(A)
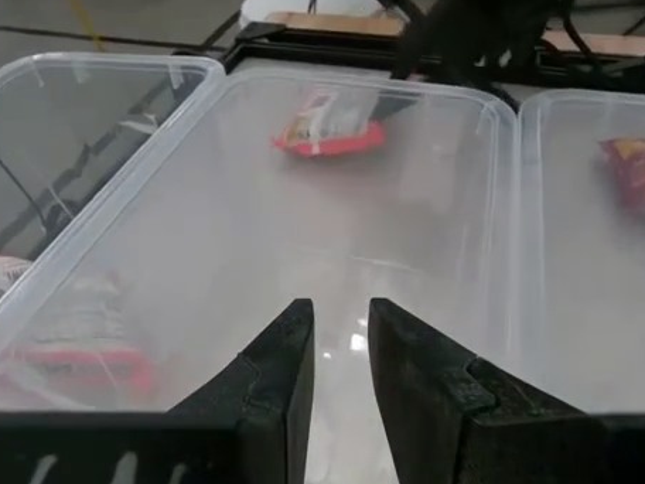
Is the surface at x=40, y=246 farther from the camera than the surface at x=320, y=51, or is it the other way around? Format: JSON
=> {"estimate": "surface at x=320, y=51"}
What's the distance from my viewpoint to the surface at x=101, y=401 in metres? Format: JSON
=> {"estimate_m": 0.267}
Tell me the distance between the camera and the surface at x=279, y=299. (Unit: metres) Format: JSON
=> {"estimate_m": 0.362}
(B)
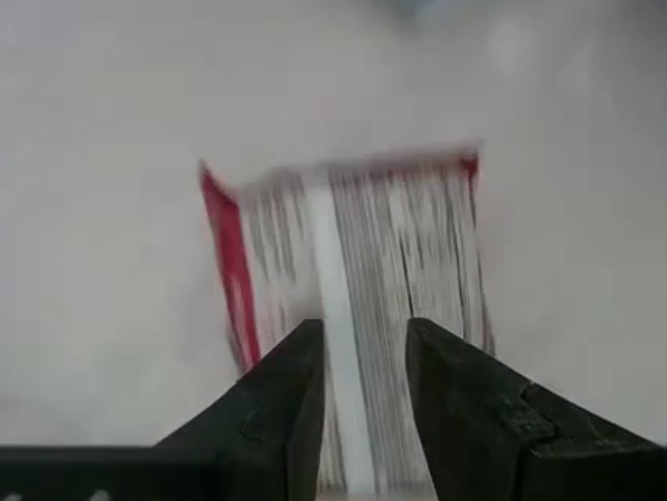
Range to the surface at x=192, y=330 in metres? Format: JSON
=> {"estimate_m": 0.221}
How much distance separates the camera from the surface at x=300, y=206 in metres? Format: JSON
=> {"estimate_m": 0.193}
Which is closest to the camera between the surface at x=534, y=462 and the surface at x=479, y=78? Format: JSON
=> {"estimate": "surface at x=534, y=462"}
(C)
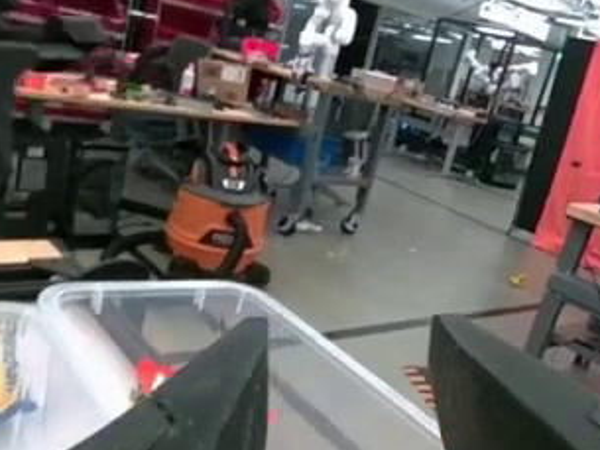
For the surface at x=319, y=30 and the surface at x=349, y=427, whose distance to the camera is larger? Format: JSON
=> {"estimate": "surface at x=319, y=30"}
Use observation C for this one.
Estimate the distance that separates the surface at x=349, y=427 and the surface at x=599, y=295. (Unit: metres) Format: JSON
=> {"estimate_m": 2.374}
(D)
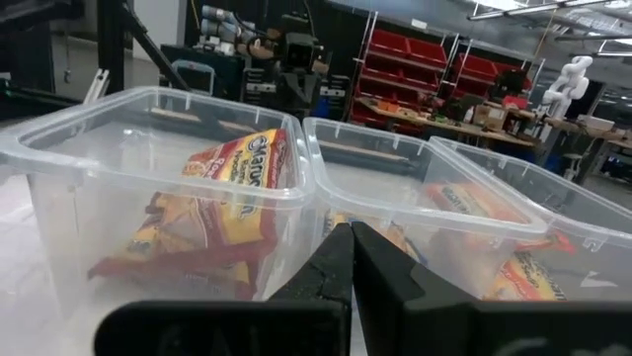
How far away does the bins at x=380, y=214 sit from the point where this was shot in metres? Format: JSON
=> {"estimate_m": 0.207}
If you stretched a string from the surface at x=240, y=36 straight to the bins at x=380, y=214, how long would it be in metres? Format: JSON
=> {"estimate_m": 2.687}
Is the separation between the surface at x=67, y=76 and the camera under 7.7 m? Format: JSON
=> {"estimate": true}
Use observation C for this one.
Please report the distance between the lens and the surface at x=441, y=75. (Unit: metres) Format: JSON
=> {"estimate_m": 5.910}
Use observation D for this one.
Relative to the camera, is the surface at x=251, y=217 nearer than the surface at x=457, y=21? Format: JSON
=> {"estimate": true}
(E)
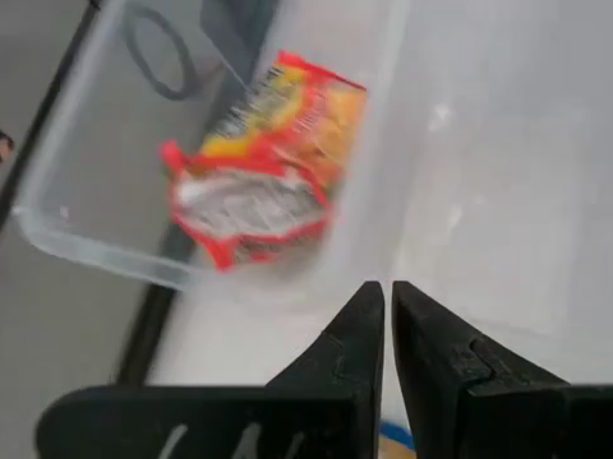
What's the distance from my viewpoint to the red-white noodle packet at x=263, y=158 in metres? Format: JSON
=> {"estimate_m": 0.275}
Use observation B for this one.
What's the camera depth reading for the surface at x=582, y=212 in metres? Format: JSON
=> {"estimate_m": 0.234}
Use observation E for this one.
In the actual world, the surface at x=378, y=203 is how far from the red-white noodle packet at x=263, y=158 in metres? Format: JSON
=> {"estimate_m": 0.120}
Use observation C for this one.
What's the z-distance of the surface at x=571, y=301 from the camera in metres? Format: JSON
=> {"estimate_m": 2.578}
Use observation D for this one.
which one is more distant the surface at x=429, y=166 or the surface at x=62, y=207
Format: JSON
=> {"estimate": "surface at x=429, y=166"}
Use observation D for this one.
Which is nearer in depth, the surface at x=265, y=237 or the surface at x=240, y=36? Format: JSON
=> {"estimate": "surface at x=265, y=237"}
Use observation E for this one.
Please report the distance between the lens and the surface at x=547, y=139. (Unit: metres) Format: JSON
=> {"estimate_m": 0.337}
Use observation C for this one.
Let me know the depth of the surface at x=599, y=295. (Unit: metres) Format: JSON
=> {"estimate_m": 2.508}
